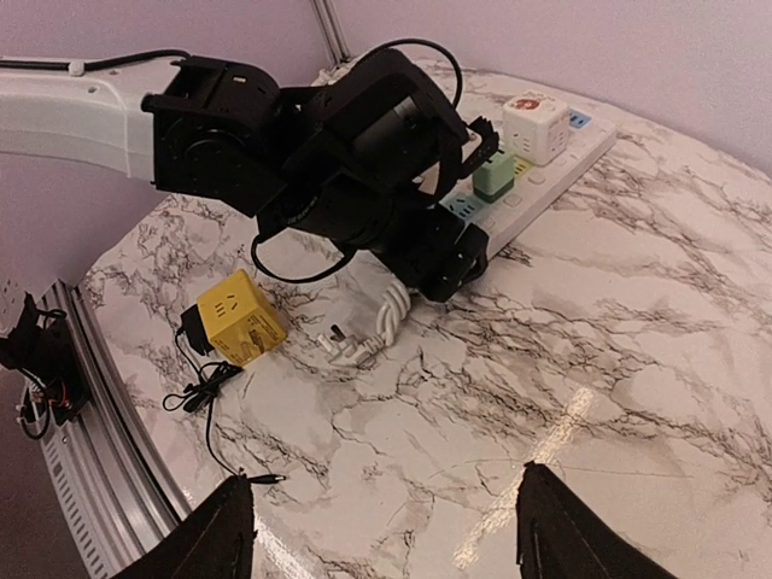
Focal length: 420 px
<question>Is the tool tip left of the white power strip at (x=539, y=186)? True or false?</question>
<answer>True</answer>
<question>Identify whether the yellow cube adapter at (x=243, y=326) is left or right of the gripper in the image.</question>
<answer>With respect to the fingers, the yellow cube adapter at (x=243, y=326) is located on the left.</answer>
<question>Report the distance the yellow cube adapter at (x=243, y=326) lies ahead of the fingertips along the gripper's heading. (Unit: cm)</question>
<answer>The along-axis distance from the fingertips to the yellow cube adapter at (x=243, y=326) works out to 24.8 cm.</answer>
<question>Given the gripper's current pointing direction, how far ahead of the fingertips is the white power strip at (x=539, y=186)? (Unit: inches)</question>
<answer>The remaining forward travel before the fingers are even with the white power strip at (x=539, y=186) is 13.6 in.</answer>
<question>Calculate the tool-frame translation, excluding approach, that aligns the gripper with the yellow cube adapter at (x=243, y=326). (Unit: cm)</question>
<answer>To line the gripper up with the yellow cube adapter at (x=243, y=326) in its own frame, it should move 11.9 cm left and 10.2 cm down.</answer>
